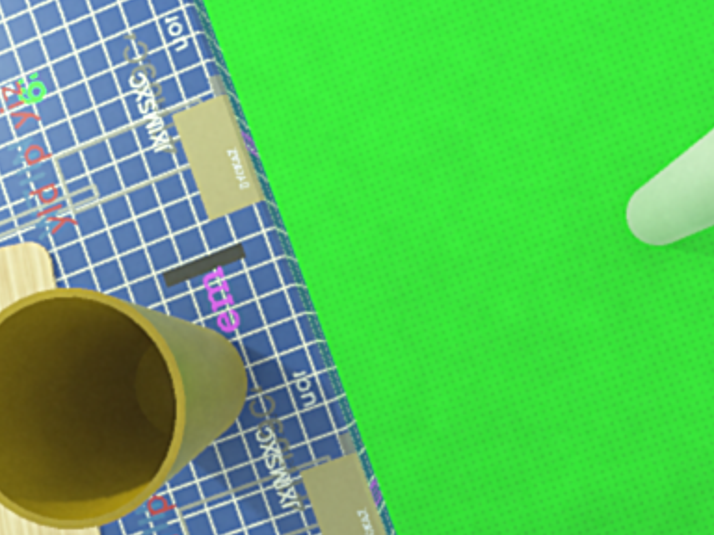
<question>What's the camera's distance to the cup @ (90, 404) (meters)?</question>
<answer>Approximately 0.313m</answer>
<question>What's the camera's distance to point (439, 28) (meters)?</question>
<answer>Approximately 1.109m</answer>
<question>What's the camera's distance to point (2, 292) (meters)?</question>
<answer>Approximately 0.363m</answer>
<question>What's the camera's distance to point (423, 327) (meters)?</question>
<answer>Approximately 1.077m</answer>
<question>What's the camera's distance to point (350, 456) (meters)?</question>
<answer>Approximately 0.333m</answer>
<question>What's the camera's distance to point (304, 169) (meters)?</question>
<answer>Approximately 1.124m</answer>
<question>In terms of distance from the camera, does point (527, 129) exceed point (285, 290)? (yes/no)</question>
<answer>Yes</answer>
